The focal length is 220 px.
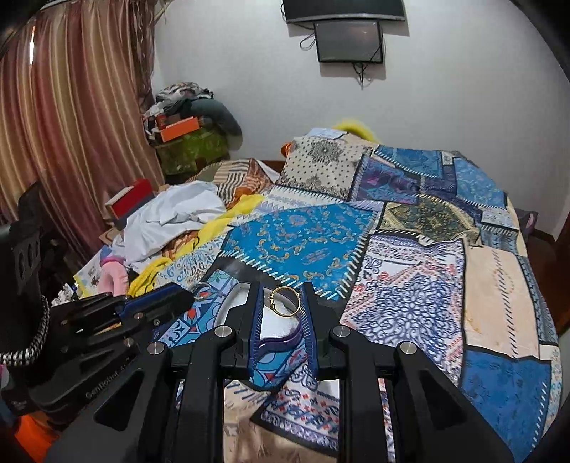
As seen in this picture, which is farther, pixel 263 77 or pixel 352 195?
pixel 263 77

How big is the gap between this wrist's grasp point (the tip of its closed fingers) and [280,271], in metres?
0.194

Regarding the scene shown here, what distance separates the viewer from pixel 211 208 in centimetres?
79.9

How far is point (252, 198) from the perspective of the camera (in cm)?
64.3

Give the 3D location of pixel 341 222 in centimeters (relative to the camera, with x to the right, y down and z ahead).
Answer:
(12.2, -2.5, 41.0)

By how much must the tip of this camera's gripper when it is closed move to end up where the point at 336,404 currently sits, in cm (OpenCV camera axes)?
(4.8, 10.5, 1.1)

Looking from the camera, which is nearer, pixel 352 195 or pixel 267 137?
pixel 352 195

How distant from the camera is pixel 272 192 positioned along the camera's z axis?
642 millimetres

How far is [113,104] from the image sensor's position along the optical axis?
3.773ft

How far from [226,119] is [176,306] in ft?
5.419

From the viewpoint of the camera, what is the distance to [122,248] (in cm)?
68.5

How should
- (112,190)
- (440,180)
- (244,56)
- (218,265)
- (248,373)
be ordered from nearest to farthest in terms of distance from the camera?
(248,373), (218,265), (440,180), (244,56), (112,190)

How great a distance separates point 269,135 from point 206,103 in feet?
1.806

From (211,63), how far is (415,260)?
1.917 m

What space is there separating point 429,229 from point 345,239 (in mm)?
197

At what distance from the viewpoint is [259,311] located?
9.8 cm

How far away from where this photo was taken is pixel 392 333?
18.1 cm

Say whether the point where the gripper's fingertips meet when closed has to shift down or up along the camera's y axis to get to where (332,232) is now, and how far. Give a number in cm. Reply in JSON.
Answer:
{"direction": "up", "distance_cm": 4.2}

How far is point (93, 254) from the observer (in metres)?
1.236

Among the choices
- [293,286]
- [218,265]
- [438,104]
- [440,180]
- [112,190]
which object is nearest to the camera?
[293,286]

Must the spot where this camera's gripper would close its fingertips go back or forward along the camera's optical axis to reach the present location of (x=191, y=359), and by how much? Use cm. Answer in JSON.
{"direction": "back", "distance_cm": 6.8}

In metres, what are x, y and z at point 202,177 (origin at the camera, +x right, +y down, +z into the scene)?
(-0.409, -0.315, 1.127)

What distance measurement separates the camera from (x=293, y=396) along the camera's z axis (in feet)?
0.495

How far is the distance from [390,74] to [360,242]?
1.271 m

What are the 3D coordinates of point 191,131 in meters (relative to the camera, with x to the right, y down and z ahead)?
(-0.608, -0.731, 1.339)

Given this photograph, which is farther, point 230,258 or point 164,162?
point 164,162

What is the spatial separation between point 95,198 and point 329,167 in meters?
1.654
